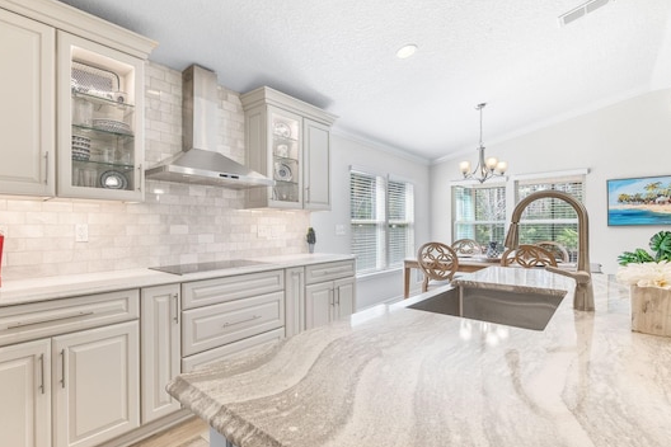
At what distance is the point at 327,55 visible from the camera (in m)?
2.83

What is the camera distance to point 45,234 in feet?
6.42

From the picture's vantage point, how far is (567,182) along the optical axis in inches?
216

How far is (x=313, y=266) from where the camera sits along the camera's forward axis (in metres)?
2.97

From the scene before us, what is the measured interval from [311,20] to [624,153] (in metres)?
4.92

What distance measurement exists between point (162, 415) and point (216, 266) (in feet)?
3.37

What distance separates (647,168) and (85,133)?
6352 mm

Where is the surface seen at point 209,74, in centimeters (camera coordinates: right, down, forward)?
(-100, -117, 270)

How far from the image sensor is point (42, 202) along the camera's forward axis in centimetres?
195

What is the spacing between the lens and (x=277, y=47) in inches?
102

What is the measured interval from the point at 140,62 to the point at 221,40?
57 cm

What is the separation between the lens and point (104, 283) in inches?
70.1

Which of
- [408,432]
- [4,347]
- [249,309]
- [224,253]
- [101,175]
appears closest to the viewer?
[408,432]

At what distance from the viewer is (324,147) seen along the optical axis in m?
3.55

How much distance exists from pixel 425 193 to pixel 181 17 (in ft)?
16.2

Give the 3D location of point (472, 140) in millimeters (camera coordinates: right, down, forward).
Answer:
(2198, -1341, 5848)

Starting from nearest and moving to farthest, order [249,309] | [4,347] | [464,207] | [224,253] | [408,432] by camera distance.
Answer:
1. [408,432]
2. [4,347]
3. [249,309]
4. [224,253]
5. [464,207]

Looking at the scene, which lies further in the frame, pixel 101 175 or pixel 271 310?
pixel 271 310

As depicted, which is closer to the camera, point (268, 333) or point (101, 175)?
point (101, 175)

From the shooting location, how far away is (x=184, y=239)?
2.67 m

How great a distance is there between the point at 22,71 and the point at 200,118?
110 centimetres

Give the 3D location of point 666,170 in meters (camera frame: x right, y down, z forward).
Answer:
(4.28, -0.67, 4.83)

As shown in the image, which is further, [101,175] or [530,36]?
[530,36]
